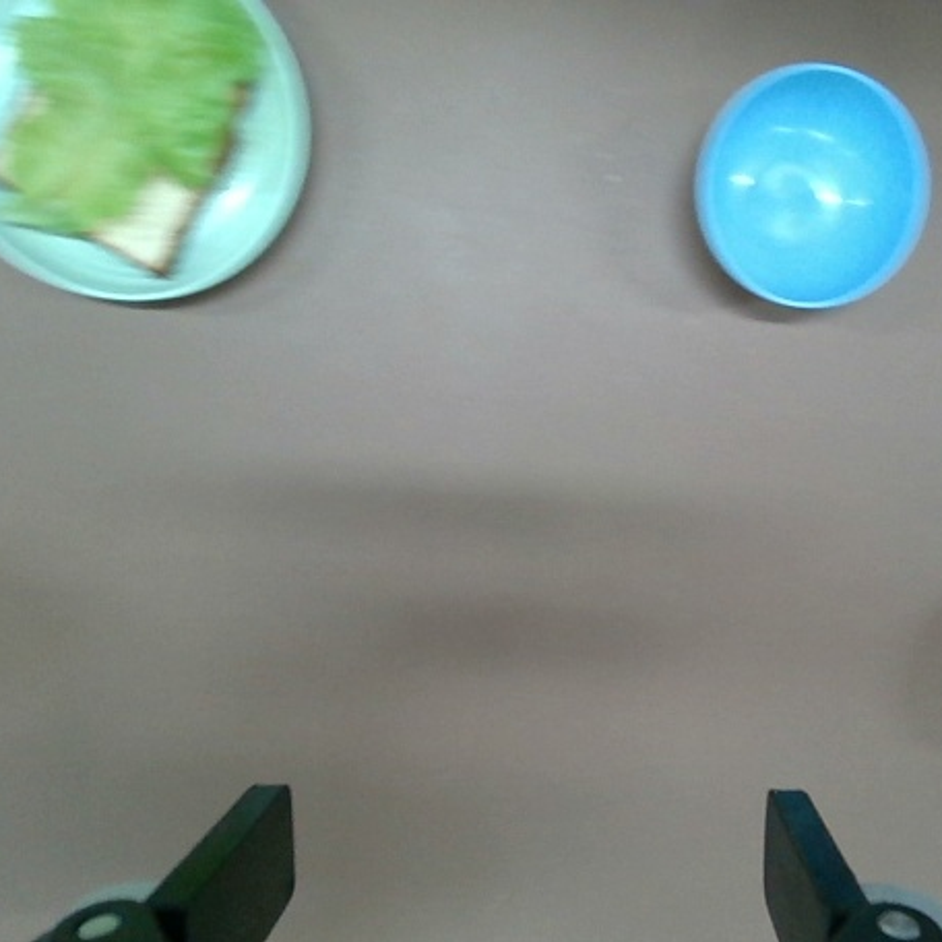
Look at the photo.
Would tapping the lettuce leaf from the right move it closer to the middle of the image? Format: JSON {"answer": "no"}
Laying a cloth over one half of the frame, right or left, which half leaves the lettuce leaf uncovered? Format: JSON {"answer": "right"}
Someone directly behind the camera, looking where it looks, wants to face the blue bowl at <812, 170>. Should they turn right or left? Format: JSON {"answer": "right"}
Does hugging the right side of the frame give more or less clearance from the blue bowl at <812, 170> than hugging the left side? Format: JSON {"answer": "less"}
